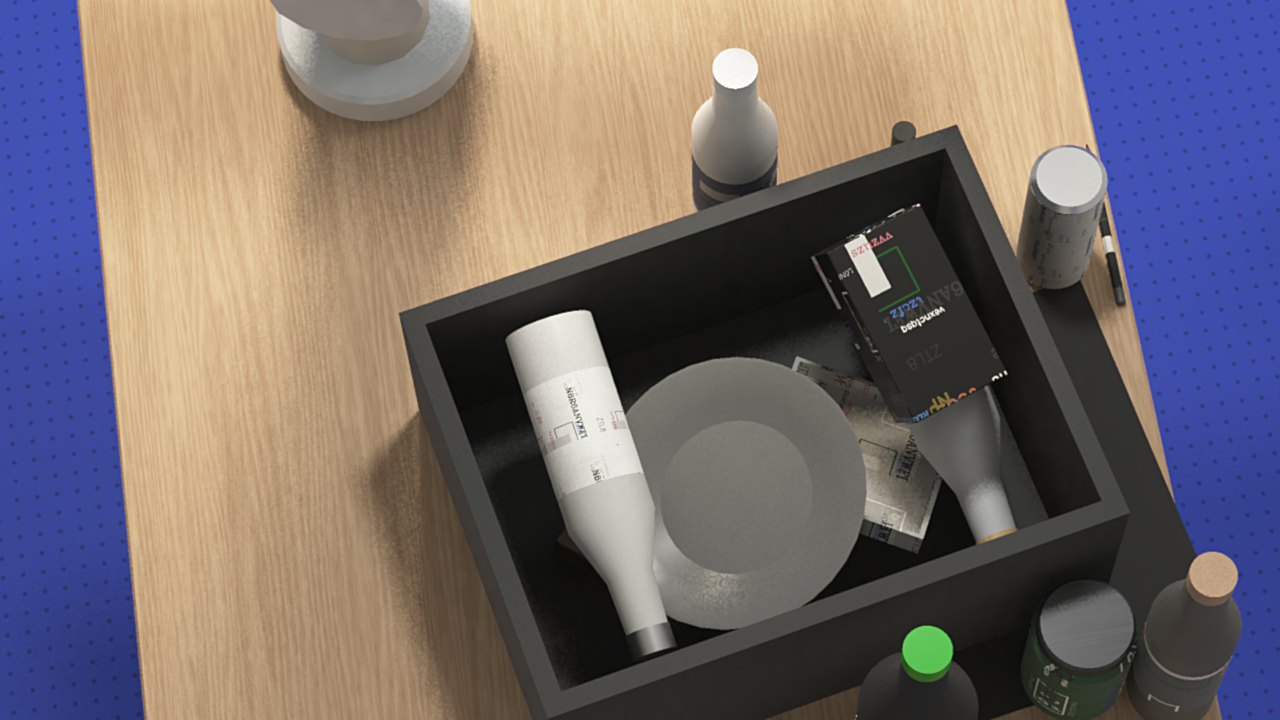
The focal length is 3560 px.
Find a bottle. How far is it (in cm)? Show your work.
Position in the image: (1187, 643)
Opposite edges: (1145, 623), (1232, 654)
Apparent size = sqrt((1232 - 1145)^2 + (654 - 623)^2) = 92 px
Physical size: about 5.9 cm
Depth = focal length * physical size / apparent size = 3560 * 5.9 / 92 = 228.3 cm
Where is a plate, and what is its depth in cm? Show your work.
Position in the image: (746, 489)
Opposite edges: (730, 358), (776, 615)
Apparent size = sqrt((776 - 730)^2 + (615 - 358)^2) = 261 px
Physical size: about 17.8 cm
Depth = focal length * physical size / apparent size = 3560 * 17.8 / 261 = 242.8 cm
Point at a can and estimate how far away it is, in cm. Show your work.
Position in the image: (1061, 216)
Opposite edges: (1024, 210), (1098, 223)
Apparent size = sqrt((1098 - 1024)^2 + (223 - 210)^2) = 75 px
Physical size: about 5.2 cm
Depth = focal length * physical size / apparent size = 3560 * 5.2 / 75 = 246.8 cm
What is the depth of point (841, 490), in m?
2.36
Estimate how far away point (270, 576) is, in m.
2.48
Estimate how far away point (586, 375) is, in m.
2.35
